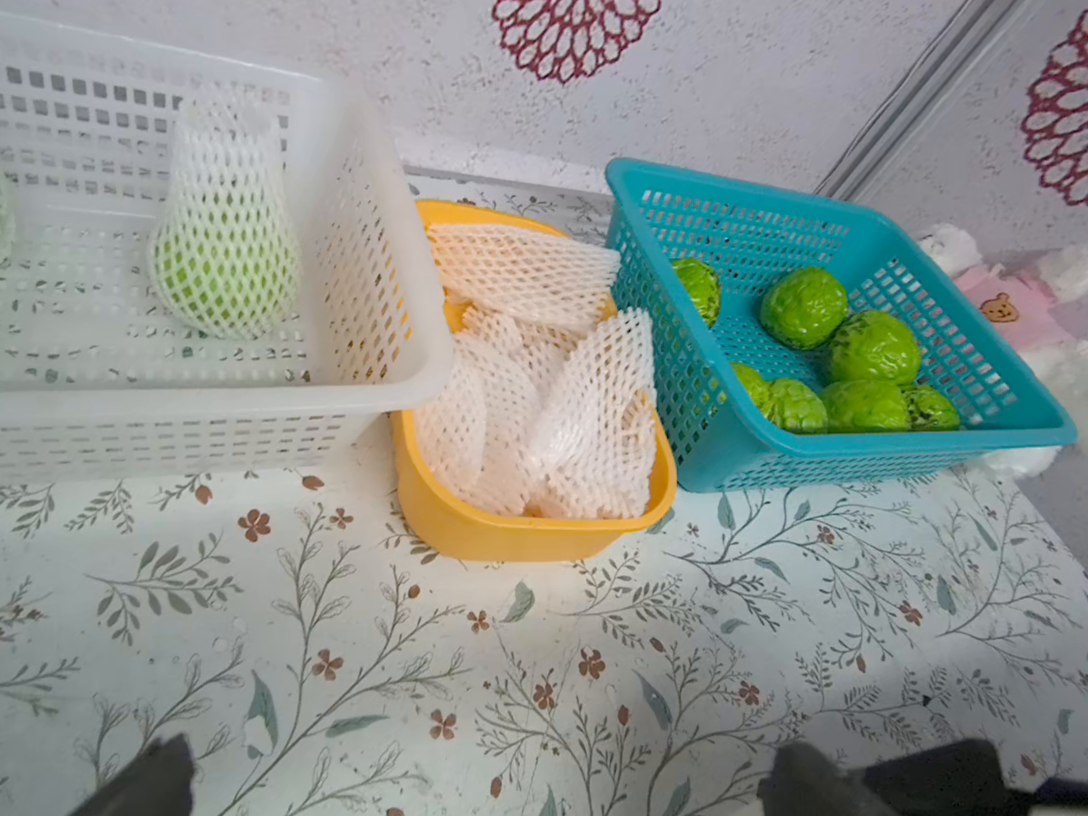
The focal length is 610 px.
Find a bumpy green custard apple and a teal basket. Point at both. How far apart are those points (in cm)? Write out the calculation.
Bumpy green custard apple: at (806, 301), depth: about 56.0 cm
Teal basket: at (758, 233), depth: about 55.8 cm
Difference in the image plane: about 7.4 cm
Depth difference = 56.0 - 55.8 = 0.2 cm
Total distance = sqrt(difference in the image plane^2 + depth difference^2) = sqrt(7.4^2 + 0.2^2) = 7.4 cm
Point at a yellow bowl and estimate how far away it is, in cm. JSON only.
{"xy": [473, 535], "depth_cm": 31.2}
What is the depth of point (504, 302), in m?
0.418
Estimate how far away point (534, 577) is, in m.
0.356
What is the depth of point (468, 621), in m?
0.328
